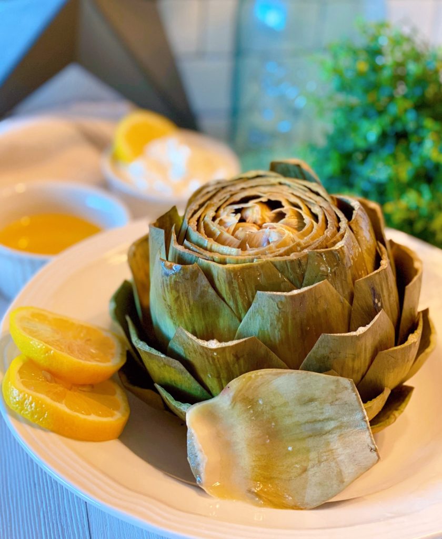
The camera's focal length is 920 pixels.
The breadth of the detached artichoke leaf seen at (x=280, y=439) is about 0.048 m.
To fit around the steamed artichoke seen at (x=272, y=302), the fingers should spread 0.114 m.
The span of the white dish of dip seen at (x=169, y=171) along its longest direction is 0.083 m.
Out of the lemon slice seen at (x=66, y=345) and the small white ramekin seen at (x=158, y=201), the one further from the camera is the small white ramekin.
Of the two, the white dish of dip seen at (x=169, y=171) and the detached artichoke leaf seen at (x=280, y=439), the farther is the white dish of dip.
